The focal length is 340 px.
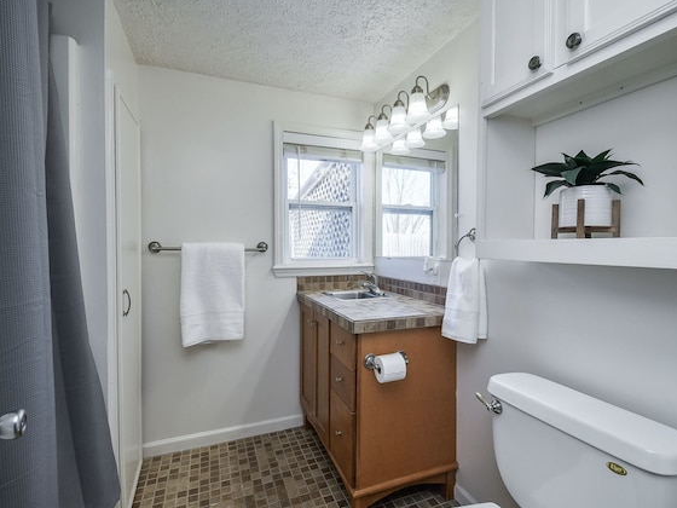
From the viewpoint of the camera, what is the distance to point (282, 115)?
2308 millimetres

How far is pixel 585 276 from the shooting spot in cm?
110

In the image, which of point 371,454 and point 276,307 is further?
point 276,307

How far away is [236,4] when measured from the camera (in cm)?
150

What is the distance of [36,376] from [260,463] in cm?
152

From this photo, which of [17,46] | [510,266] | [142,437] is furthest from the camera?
[142,437]

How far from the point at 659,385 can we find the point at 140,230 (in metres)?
2.33

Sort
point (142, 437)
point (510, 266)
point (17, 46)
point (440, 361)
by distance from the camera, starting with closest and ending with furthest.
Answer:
point (17, 46) < point (510, 266) < point (440, 361) < point (142, 437)

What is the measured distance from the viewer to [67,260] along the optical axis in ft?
3.59

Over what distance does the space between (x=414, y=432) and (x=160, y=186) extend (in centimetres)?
192

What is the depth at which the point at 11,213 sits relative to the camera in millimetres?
733

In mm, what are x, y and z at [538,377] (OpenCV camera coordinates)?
(678, 419, 1148)

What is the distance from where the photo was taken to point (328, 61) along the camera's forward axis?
195cm

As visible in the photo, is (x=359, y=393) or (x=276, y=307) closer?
(x=359, y=393)

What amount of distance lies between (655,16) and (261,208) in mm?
1960

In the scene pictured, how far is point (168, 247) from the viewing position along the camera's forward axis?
2.06 m

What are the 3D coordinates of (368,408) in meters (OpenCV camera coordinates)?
(0.13, 0.67, 1.50)

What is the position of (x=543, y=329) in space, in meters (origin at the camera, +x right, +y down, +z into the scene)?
(0.75, 0.28, 1.24)

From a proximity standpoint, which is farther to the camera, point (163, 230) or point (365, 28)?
point (163, 230)

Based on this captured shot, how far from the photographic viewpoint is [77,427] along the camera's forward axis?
1.13 metres

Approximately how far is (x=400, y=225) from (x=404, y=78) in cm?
92

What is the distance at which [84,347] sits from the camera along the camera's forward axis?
1.13 meters

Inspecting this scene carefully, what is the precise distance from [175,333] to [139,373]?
0.90ft
